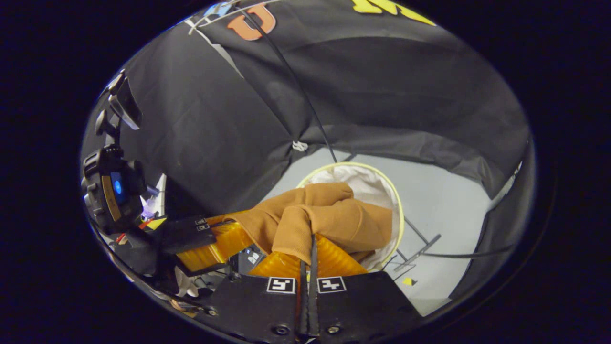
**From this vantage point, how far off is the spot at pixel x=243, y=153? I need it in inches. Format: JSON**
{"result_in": 40.5}

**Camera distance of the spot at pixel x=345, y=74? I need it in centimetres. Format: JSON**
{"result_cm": 55.9}

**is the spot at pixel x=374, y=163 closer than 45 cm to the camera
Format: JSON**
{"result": false}

